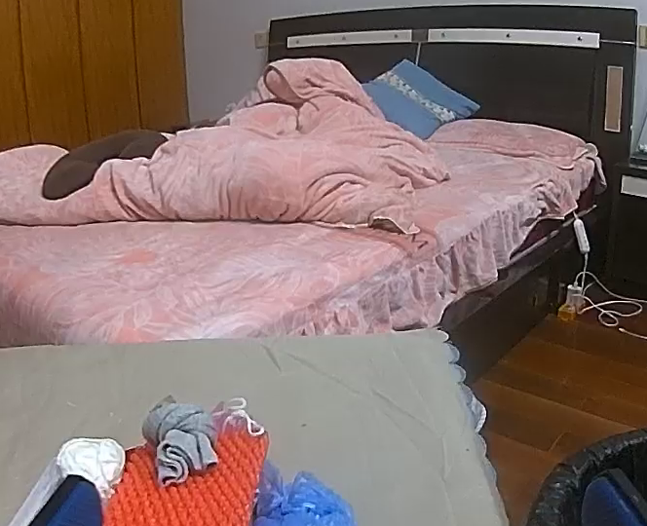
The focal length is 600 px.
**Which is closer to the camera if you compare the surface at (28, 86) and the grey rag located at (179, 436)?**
the grey rag located at (179, 436)

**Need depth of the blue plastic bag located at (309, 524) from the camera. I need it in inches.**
about 13.9 inches

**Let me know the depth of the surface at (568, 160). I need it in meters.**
about 1.918 meters

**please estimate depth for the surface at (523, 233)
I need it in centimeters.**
about 159.8 centimeters

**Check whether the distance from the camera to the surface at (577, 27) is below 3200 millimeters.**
yes

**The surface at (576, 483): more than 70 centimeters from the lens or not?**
no

